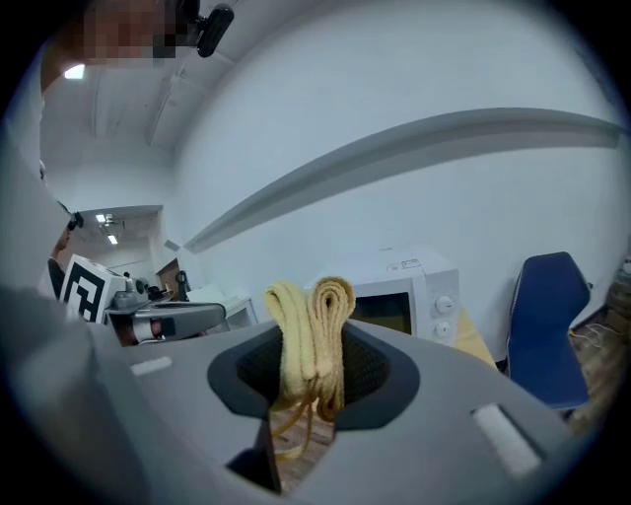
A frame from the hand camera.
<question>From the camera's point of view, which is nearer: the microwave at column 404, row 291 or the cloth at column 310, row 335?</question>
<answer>The cloth</answer>
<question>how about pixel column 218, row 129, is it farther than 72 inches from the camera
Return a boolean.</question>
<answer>False</answer>
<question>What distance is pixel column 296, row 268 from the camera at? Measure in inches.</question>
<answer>About 39.3 inches</answer>
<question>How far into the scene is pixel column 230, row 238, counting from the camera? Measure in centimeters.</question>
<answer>About 131.7 centimeters</answer>
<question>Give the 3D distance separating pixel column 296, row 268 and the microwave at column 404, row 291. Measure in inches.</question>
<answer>About 29.9 inches</answer>
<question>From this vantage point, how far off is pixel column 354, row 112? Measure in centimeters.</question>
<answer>About 51.6 centimeters</answer>
